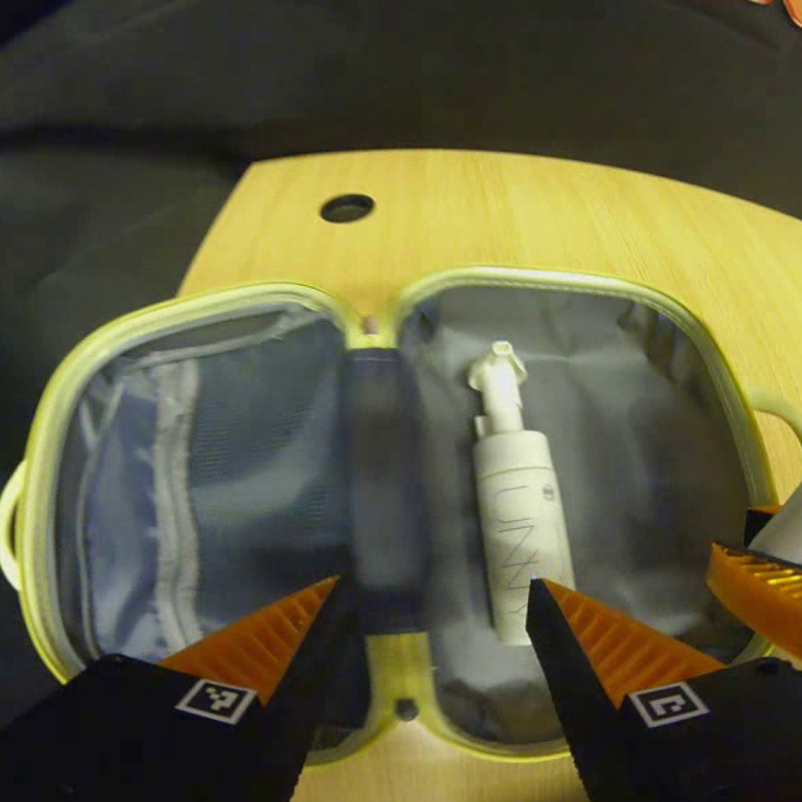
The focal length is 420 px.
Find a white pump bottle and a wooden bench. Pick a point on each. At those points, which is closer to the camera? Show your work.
White pump bottle: at (517, 517), depth ~ 21.3 cm
Wooden bench: at (551, 215), depth ~ 38.9 cm
Depths: 21.3 < 38.9
Closer: white pump bottle
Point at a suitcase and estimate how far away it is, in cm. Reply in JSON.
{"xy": [390, 328], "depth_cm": 22.5}
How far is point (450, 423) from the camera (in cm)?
26.4
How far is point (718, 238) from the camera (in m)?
0.41
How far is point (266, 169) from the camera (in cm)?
40.6
